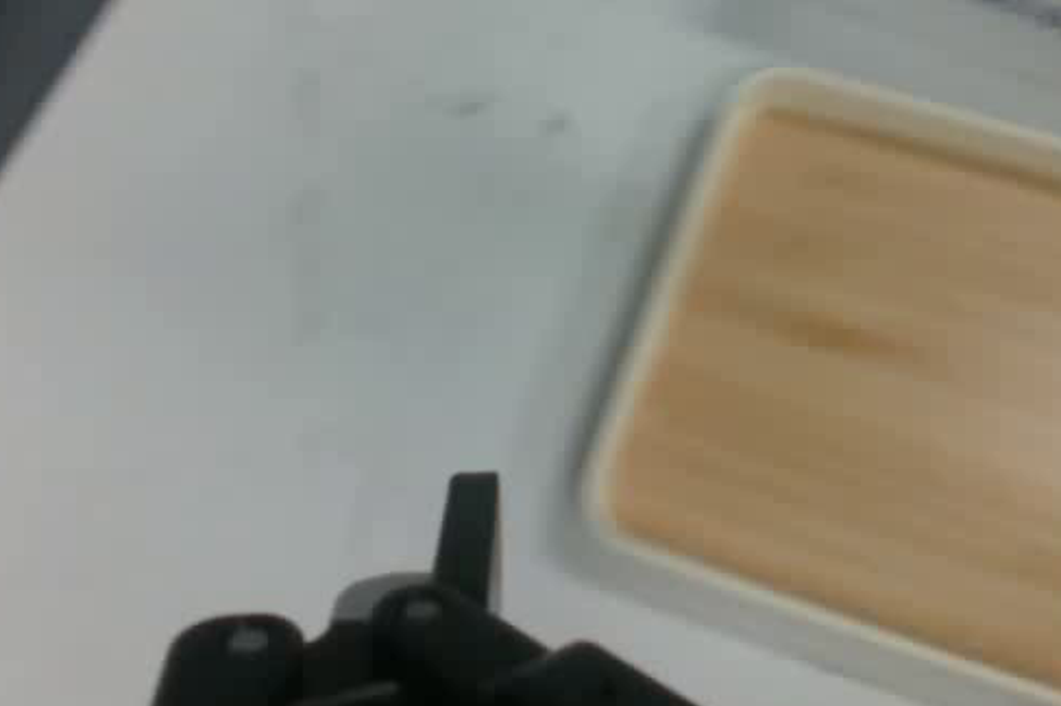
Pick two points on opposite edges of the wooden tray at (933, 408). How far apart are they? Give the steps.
True span ≈ 18.9 cm
Edges: (883, 631), (1058, 140)
Span in the image = √((1058 - 883)² + (631 - 140)²) = 521 px
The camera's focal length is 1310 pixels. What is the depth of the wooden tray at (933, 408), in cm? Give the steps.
Depth = focal length · true span / span in the image = 1310 · 18.9 / 521 = 47.5 cm
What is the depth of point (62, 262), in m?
0.478
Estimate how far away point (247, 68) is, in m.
0.508
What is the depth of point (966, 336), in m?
0.460
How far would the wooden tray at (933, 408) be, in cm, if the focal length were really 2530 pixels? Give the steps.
Depth = focal length · true span / span in the image = 2530 · 18.9 / 521 = 91.8 cm
